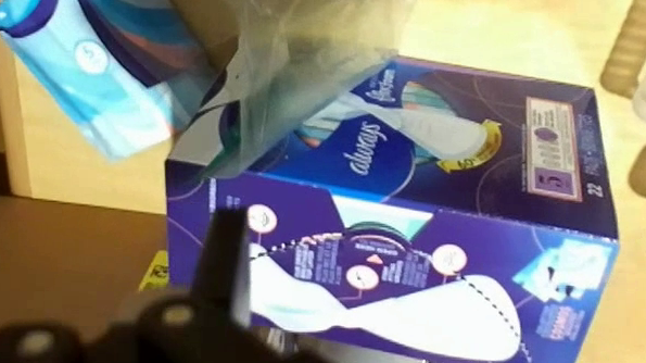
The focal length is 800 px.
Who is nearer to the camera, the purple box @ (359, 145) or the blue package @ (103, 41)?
the purple box
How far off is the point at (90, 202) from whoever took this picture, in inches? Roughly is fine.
about 23 inches
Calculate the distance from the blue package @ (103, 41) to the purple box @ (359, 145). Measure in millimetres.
about 192 millimetres
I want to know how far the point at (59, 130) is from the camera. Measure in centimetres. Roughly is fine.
about 55 centimetres
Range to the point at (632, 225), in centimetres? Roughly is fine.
about 49 centimetres
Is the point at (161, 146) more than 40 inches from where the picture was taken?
no
